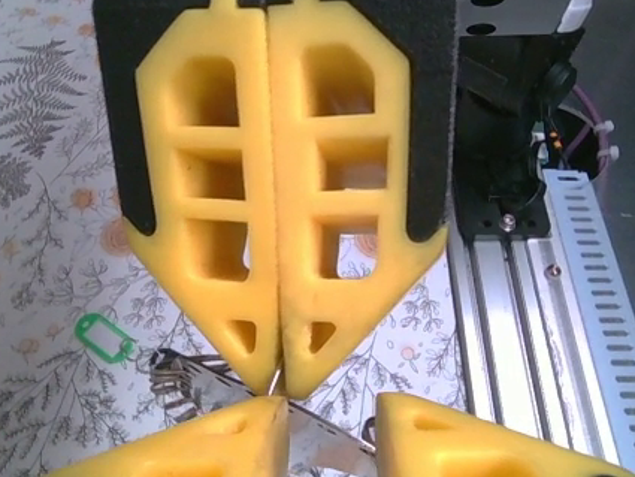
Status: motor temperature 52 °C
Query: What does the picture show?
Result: Two pairs of yellow gripper fingers meet around a long, thin metallic object above a surface with a plant pattern.
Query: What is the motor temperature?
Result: 52 °C
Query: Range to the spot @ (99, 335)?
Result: Somewhere near 42.3cm.
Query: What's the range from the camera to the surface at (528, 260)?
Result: Roughly 45.6cm from the viewpoint.
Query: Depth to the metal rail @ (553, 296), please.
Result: 43.9cm from the camera.
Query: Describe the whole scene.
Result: A pair of yellow fingers with black mounts points down from the top, with another yellow pair at the bottom edge and a long metallic object between them. Below is a pale surface printed with leaves and flowers, with a green tag-like object on the left. Metal rails, a pale slotted strip and some cables are on the right.
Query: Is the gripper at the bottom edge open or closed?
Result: Partly open
